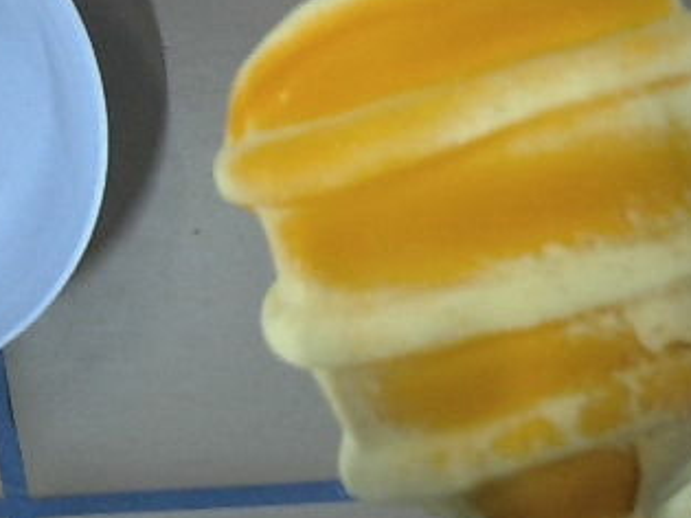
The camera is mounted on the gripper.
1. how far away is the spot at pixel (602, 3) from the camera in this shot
11.0 centimetres
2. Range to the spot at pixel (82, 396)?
43.1 centimetres
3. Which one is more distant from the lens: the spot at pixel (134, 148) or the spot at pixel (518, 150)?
The spot at pixel (134, 148)
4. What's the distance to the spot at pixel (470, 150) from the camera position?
11.1 centimetres
